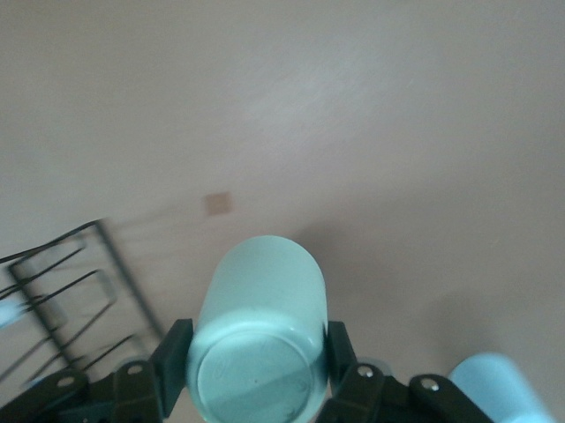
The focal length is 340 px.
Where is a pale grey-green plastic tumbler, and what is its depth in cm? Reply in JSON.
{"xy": [256, 365], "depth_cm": 12.9}
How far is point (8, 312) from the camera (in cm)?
41.8
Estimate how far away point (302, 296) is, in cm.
15.1
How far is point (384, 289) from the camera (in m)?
0.379
